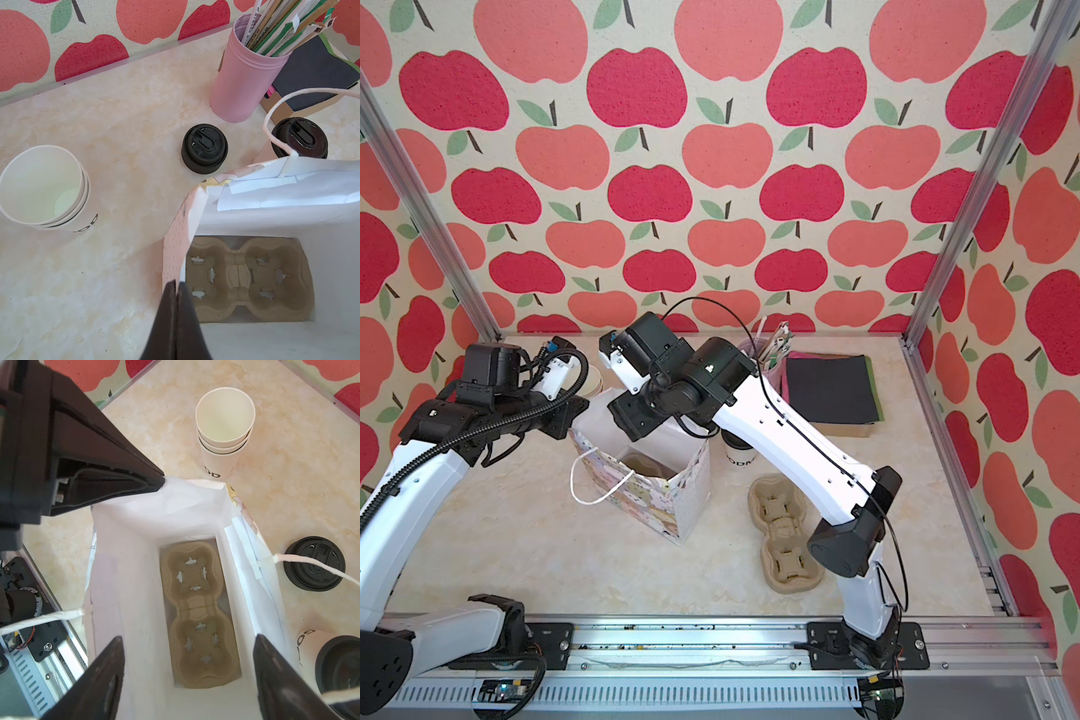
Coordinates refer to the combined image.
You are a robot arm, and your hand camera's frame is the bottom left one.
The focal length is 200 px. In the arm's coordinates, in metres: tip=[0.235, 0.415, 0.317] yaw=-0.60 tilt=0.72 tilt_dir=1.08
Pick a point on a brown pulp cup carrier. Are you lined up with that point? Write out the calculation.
Brown pulp cup carrier: at (196, 615)
Spot straight below the gripper: (201, 601)
Offset right in the image ≈ -0.008 m
Offset up in the image ≈ -0.021 m
Image right, in the arm's axes = (cos(yaw), sin(yaw)) = (cos(-0.60), sin(-0.60)) = (0.825, -0.565)
Image up, in the arm's axes = (-sin(yaw), cos(yaw)) = (0.565, 0.825)
Move = offset right × image right + offset up × image up = -0.008 × (0.825, -0.565) + (-0.021) × (0.565, 0.825) = (-0.018, -0.013) m
Goal = tip + move = (0.235, 0.415) + (-0.018, -0.013) = (0.217, 0.402) m
Distance to move = √((-0.018)² + (-0.013)²) = 0.022 m
Lined up (within 0.02 m)? 0.022 ≥ 0.02, so no
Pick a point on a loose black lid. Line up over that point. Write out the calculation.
Loose black lid: at (319, 580)
Spot straight below the gripper: (201, 601)
Offset right in the image ≈ 0.197 m
Offset up in the image ≈ 0.033 m
Image right, in the arm's axes = (cos(yaw), sin(yaw)) = (cos(-0.60), sin(-0.60)) = (0.825, -0.565)
Image up, in the arm's axes = (-sin(yaw), cos(yaw)) = (0.565, 0.825)
Move = offset right × image right + offset up × image up = 0.197 × (0.825, -0.565) + 0.033 × (0.565, 0.825) = (0.181, -0.084) m
Goal = tip + move = (0.235, 0.415) + (0.181, -0.084) = (0.416, 0.331) m
Distance to move = √(0.181² + (-0.084)²) = 0.200 m
Lined up already (within 0.02 m)? 0.200 ≥ 0.02, so no
